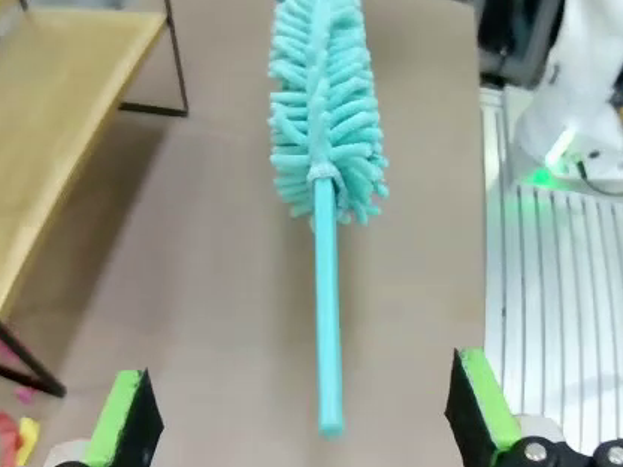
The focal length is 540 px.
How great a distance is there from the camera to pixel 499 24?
2092 millimetres

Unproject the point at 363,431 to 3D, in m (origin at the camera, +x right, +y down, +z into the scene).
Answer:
(0.051, 0.186, 0.485)

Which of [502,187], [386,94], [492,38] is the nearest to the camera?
[386,94]

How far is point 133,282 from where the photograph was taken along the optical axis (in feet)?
1.838

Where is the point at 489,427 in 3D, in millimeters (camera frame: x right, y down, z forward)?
(38, 41, 105)

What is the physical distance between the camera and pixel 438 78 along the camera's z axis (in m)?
0.773

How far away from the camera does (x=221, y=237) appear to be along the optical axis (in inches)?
23.53

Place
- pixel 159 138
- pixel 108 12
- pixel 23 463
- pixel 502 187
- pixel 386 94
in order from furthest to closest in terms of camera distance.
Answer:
pixel 502 187
pixel 386 94
pixel 159 138
pixel 108 12
pixel 23 463

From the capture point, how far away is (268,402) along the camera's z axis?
1.631ft

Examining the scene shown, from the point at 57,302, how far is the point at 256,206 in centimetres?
25.0

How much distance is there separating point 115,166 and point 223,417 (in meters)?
0.349

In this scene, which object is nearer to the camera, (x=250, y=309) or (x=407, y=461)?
(x=407, y=461)

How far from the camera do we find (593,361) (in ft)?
2.227

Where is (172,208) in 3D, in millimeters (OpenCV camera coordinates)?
(-161, -29, 618)

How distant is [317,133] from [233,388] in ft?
0.955

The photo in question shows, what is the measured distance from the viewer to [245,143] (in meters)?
0.678

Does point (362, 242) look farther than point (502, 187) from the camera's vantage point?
No

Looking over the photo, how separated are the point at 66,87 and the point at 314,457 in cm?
43.4

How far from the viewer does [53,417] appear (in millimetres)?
470

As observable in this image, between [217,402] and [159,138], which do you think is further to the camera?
[159,138]

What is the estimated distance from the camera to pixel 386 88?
75.2 centimetres

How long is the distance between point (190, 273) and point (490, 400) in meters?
0.488

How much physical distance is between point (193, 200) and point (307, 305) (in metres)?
0.188
